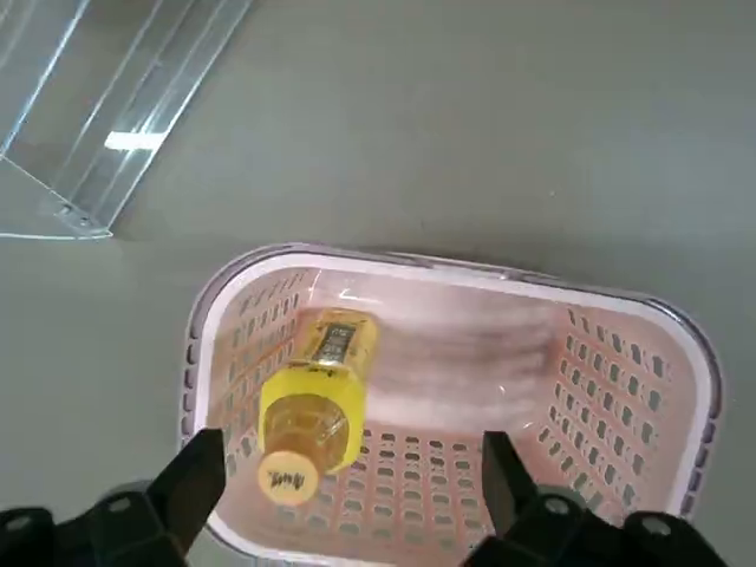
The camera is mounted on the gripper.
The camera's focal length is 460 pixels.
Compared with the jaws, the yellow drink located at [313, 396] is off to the left.
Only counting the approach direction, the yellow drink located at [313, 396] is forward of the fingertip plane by 9.3 cm.
